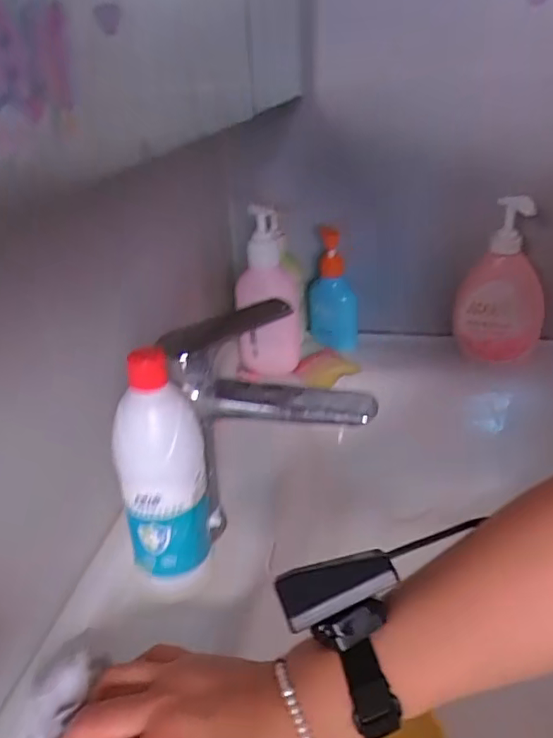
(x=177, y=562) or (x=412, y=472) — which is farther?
(x=412, y=472)

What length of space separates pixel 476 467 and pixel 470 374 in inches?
4.82

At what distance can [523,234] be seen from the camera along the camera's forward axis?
2.189 ft

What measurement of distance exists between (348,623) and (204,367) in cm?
19.9

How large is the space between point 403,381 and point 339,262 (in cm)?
18.4

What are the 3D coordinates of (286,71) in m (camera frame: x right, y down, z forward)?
(0.010, -0.297, 0.543)

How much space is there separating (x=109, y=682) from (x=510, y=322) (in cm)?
61.5

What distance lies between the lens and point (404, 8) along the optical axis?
39.7 cm

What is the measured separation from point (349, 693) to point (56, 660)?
0.619 ft

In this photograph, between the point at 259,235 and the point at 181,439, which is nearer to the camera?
the point at 181,439

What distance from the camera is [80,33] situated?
0.738 meters

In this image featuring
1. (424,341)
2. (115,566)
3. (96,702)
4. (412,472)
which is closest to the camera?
(96,702)

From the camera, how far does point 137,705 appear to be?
0.313m

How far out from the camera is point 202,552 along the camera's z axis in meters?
0.429

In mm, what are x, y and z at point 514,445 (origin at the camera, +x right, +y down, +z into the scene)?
(310, 100, 708)

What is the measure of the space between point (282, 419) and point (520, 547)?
17.5 cm

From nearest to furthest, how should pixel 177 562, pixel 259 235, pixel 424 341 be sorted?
pixel 177 562 → pixel 259 235 → pixel 424 341

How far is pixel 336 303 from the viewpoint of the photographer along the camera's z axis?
76.6 centimetres

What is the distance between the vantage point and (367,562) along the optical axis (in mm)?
321

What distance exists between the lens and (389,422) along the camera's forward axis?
0.724 m

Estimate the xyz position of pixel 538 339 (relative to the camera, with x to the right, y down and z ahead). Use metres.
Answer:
(0.344, -0.039, 0.715)

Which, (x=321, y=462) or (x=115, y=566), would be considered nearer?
(x=115, y=566)

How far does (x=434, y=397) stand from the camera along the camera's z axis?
0.720 metres
